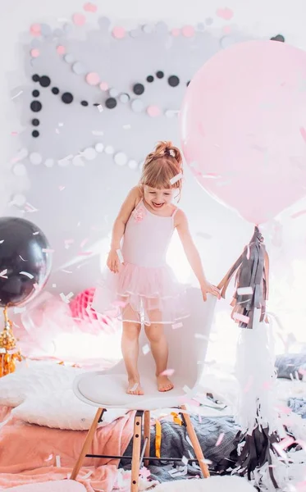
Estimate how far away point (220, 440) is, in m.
2.045
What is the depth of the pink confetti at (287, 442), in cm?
195.9
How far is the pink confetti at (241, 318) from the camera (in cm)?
180.6
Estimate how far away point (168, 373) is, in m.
1.837
